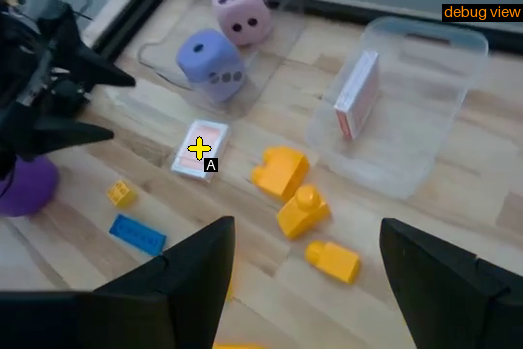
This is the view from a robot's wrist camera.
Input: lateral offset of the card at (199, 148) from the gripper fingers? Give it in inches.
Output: left by 5.2
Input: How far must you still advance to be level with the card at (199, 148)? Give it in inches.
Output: 14.5
